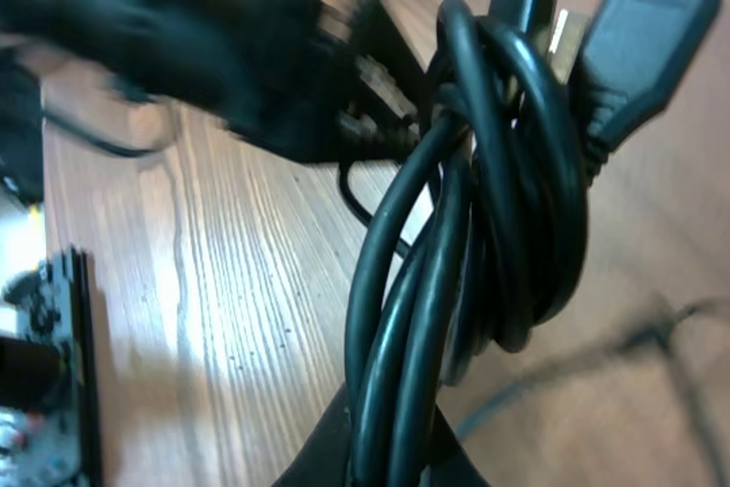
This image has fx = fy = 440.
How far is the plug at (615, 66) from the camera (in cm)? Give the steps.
True size: about 2.0 cm
Edge pixels: (582, 48), (671, 97)
Size in the image = sqrt((671 - 582)^2 + (97 - 48)^2) = 102 px
Distance = focal length * true size / size in the image = 440 * 2.0 / 102 = 8.6 cm
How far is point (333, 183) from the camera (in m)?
0.432
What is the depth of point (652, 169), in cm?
34.3
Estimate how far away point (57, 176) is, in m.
0.580
